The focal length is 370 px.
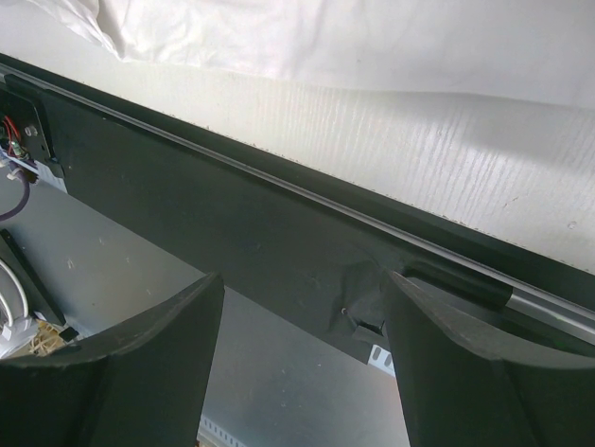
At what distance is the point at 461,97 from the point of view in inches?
7.46

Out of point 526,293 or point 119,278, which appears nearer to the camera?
point 526,293

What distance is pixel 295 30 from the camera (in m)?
0.22

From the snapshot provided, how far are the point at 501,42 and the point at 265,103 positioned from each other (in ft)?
0.47

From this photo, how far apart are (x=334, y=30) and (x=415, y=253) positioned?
0.15 metres

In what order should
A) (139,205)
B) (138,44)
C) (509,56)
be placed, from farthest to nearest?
(139,205)
(138,44)
(509,56)

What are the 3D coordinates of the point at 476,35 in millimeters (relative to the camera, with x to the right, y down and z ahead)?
(84, -88, 173)

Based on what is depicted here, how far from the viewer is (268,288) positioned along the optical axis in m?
0.35

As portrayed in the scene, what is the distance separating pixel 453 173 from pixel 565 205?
57mm

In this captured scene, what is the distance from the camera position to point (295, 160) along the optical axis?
265 mm

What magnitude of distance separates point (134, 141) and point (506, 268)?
32.6cm

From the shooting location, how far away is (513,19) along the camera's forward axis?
163mm

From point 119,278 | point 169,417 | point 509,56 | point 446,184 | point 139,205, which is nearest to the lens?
point 169,417

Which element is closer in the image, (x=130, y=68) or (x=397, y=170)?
(x=397, y=170)

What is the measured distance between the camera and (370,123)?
0.22 meters

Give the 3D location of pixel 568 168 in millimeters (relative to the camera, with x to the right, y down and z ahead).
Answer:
(134, -27, 179)

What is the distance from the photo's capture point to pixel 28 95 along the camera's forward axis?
0.40m

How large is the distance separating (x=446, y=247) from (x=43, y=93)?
1.377 feet

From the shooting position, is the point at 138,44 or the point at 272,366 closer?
the point at 138,44

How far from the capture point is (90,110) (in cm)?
36.2

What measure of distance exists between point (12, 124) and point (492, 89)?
512mm

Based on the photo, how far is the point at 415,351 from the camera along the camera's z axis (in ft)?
0.34

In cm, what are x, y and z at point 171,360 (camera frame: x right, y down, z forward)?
(-3.2, 3.4, 9.2)
